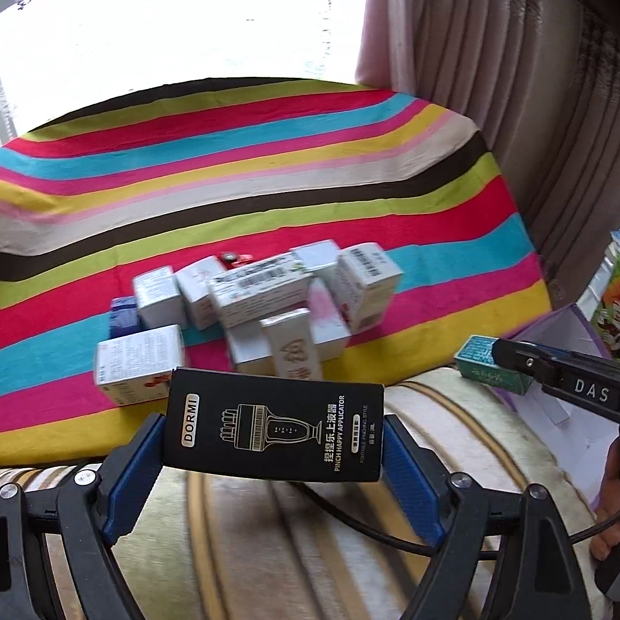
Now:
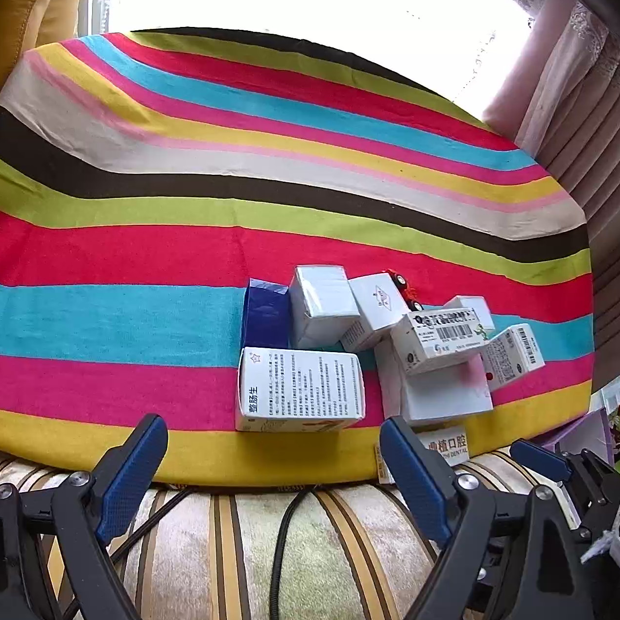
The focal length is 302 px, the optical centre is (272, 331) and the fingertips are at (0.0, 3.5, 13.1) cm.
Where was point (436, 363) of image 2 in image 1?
[250, 309]
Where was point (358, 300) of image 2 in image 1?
[180, 284]
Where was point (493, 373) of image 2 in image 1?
[347, 303]
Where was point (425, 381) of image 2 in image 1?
[251, 328]
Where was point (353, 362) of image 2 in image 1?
[173, 330]
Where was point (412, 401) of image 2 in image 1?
[237, 347]
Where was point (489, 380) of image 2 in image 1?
[344, 311]
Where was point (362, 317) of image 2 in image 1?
[183, 296]
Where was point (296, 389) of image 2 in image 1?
[129, 360]
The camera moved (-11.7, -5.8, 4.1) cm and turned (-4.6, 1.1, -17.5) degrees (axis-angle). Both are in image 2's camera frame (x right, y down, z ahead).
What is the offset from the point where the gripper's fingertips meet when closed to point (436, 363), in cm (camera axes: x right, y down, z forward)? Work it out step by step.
Match in image 1: (250, 309)
Lens distortion: too large to triangulate
Estimated depth ≈ 16.9 cm
Right of the camera ≈ 10.3 cm
Down from the camera ≈ 2.0 cm
From the fingertips = (right, down, depth) − fingertips = (10.3, 2.0, 16.9) − (0.0, 3.5, 13.1) = (10.3, -1.5, 3.8) cm
Between the fingers? no
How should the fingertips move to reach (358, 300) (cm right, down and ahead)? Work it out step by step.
Match in image 1: (180, 284)
Lens distortion: small
With the camera's turn undone = (180, 284) rotated by (4.6, -1.1, 17.5) degrees = (194, 232)
Shift in x = 194 − 358 = -164 px
Pixels from centre = 194 − 272 = -78 px
Depth = (focal length × move right − pixels from centre × move ahead) ÷ shift = (302 × (-11.7) − (-78) × 4.1) ÷ (-164) = (-3533.4 − (-319.8)) ÷ (-164) = -3213.6 ÷ (-164) = 19.6 cm
Right of the camera ≈ 5.8 cm
Down from the camera ≈ -2.1 cm
From the fingertips = (right, down, depth) − fingertips = (5.8, -2.1, 19.6) − (0.0, 3.5, 13.1) = (5.8, -5.6, 6.5) cm
Between the fingers? no
